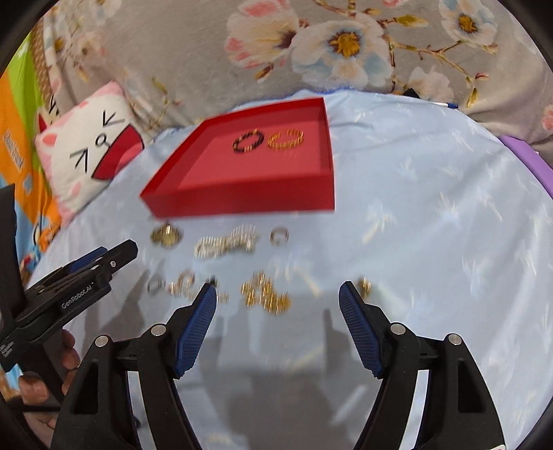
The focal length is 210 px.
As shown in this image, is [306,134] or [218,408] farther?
[306,134]

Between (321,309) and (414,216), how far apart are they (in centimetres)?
13.5

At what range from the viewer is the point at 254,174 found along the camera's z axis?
28.6 centimetres

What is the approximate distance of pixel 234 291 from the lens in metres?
0.18

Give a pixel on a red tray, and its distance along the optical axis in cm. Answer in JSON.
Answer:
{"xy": [242, 201], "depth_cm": 21.8}

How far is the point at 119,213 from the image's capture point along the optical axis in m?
0.32

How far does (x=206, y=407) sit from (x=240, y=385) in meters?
0.03

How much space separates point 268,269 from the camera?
0.18 meters

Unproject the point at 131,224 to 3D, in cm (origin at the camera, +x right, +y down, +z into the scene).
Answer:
(-23.2, -1.3, 28.2)

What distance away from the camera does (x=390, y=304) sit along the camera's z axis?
0.14 m

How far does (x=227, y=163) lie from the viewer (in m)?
0.32

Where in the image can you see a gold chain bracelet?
(286, 139)

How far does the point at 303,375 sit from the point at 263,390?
0.03m

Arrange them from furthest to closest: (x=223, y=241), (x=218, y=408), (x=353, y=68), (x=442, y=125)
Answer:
(x=353, y=68) → (x=442, y=125) → (x=223, y=241) → (x=218, y=408)

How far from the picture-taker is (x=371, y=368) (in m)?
0.06

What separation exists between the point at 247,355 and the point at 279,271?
0.248 ft

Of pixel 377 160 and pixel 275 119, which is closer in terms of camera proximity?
pixel 377 160

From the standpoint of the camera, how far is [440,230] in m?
0.17

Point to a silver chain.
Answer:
(226, 242)

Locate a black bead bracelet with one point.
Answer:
(248, 141)

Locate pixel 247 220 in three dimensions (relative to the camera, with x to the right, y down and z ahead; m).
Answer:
(-0.033, -0.014, 0.230)
